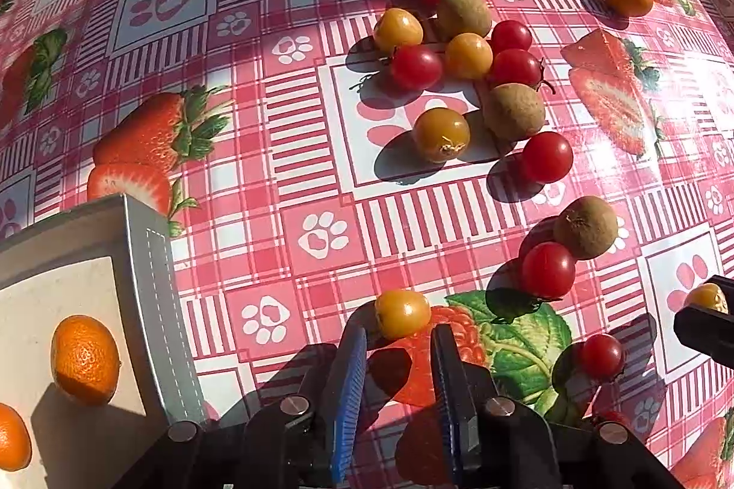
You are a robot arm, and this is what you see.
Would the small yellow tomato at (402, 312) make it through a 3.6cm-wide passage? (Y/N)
Y.
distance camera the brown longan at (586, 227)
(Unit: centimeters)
Maybe 13.4cm.
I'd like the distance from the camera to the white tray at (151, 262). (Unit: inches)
Looks like 4.6in.
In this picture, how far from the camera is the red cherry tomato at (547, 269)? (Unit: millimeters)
It's 134mm away.
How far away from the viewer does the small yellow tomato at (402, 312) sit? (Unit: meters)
0.129m, roughly.
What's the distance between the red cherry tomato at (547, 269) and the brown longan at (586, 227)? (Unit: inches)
About 0.9in, straight-line.
